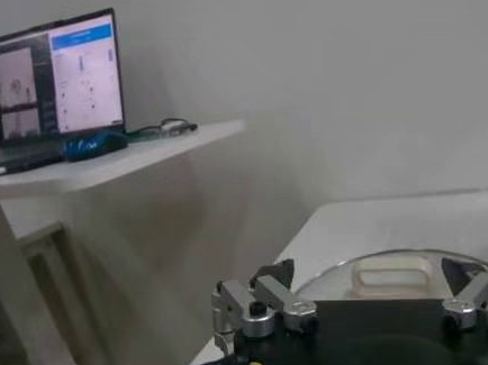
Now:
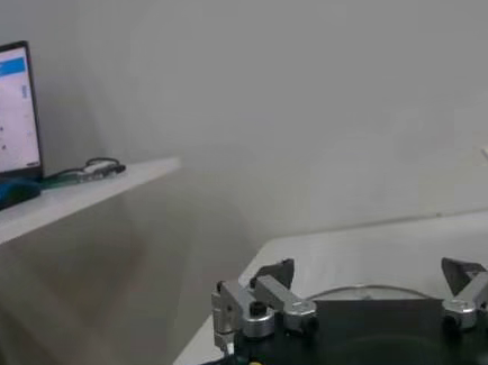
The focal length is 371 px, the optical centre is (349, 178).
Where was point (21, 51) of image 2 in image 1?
[108, 17]
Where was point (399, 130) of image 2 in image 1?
[459, 100]
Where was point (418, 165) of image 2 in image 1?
[476, 137]
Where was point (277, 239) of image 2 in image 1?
[330, 204]
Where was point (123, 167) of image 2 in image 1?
[195, 126]
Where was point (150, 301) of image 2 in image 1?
[211, 255]
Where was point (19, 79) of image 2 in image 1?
[106, 43]
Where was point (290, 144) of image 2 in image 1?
[348, 111]
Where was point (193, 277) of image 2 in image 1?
[251, 236]
